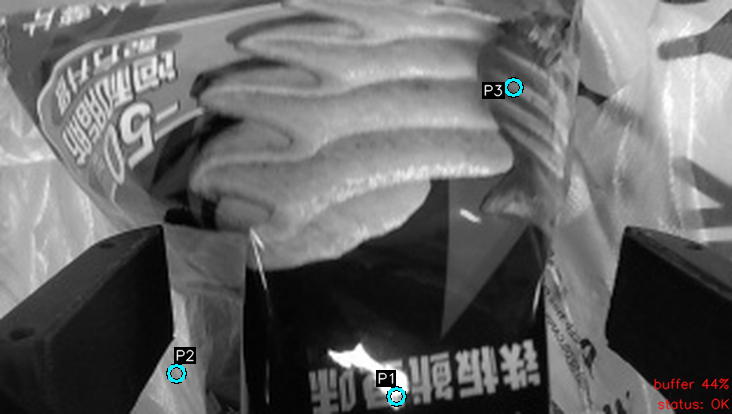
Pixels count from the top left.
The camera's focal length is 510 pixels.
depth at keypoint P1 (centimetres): 7.0
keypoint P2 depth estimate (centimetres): 16.0
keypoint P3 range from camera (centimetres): 9.9
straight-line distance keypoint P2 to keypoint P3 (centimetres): 13.2
